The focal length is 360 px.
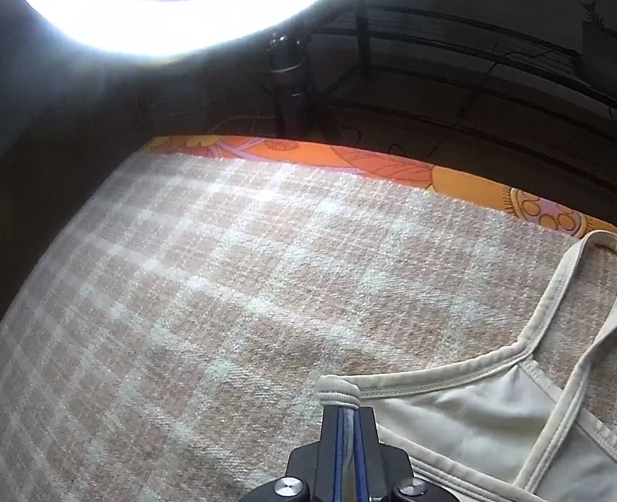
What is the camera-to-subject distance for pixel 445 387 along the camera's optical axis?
142 millimetres

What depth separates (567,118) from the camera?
0.76 meters

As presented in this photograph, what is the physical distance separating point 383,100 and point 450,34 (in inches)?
10.08

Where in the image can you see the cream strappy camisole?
[603,477]

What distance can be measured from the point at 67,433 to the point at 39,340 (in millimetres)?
97

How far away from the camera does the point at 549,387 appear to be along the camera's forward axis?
0.424ft

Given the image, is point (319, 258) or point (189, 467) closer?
point (189, 467)

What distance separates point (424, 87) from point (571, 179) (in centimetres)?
47.5

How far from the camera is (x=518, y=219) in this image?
0.20 metres

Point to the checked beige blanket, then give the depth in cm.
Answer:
[162,278], 22.6 cm

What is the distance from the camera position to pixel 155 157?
0.34 m

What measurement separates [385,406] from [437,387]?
2.5 centimetres

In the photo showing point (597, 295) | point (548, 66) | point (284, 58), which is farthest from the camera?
point (548, 66)

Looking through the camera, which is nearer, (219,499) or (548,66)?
(219,499)

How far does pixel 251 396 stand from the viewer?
0.16 meters

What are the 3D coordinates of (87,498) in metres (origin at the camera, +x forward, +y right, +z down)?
(0.139, -0.131, 0.128)

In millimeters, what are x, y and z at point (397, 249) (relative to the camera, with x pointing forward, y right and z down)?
(198, 49, -1)

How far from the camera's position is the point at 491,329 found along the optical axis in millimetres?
156

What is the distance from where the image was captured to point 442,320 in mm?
165
